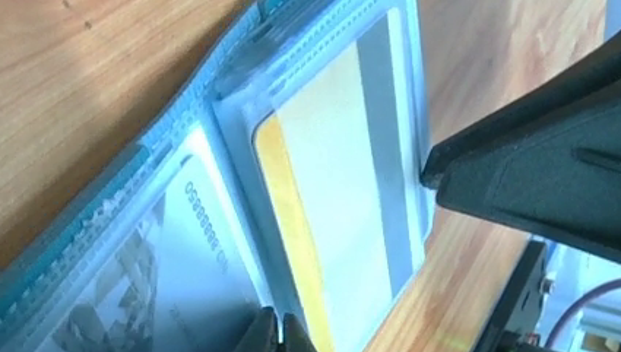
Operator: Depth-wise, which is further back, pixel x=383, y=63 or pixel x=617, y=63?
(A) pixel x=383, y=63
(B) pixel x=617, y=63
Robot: B
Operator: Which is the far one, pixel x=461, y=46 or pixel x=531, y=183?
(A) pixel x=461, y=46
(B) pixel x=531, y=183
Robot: A
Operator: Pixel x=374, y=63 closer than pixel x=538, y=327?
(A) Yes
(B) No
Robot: A
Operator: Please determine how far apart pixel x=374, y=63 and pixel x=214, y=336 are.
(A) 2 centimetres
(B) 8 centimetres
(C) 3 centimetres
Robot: B
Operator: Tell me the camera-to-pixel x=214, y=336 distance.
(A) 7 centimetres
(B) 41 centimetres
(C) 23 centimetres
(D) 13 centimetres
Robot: D
